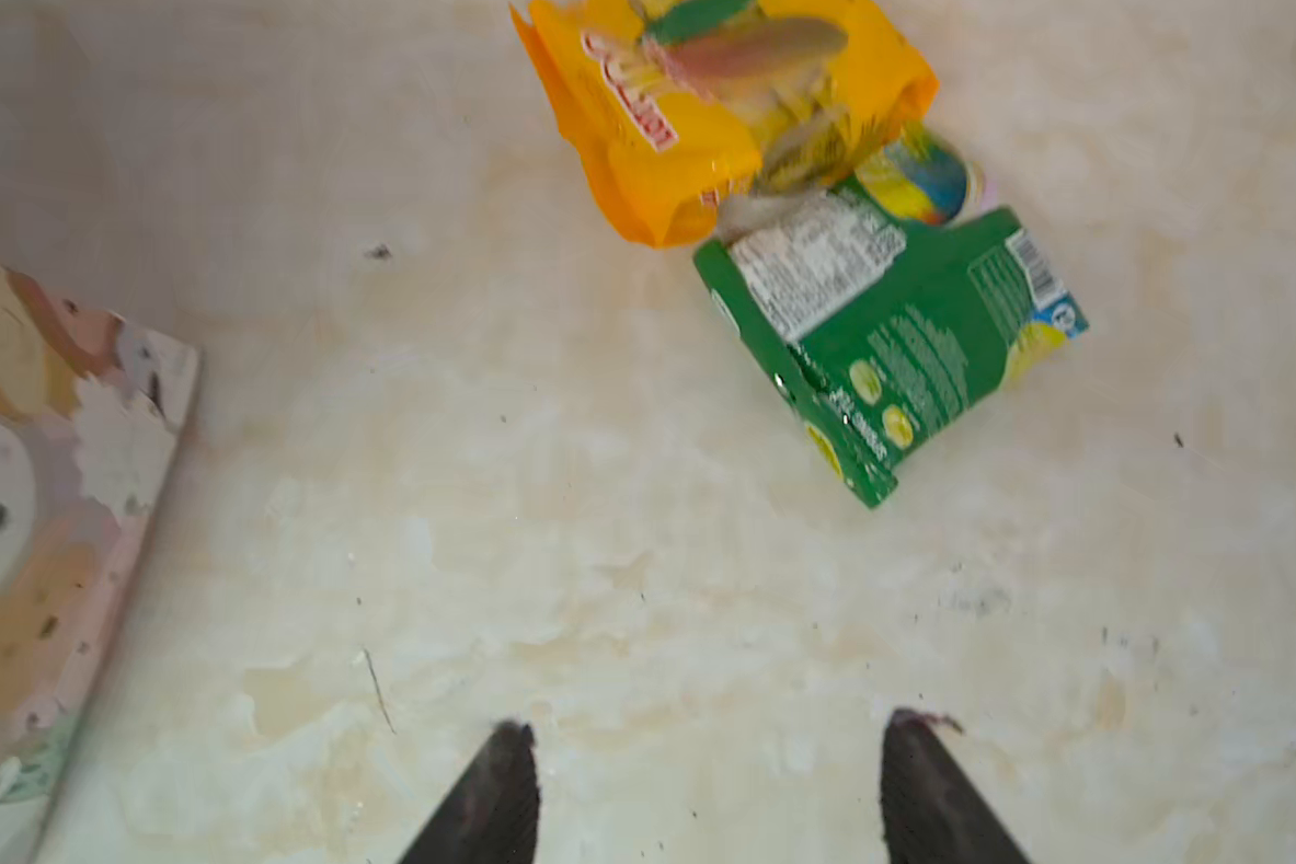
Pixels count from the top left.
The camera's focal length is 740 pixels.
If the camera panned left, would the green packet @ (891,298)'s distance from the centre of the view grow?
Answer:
yes
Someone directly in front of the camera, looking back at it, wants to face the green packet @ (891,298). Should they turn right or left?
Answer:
left
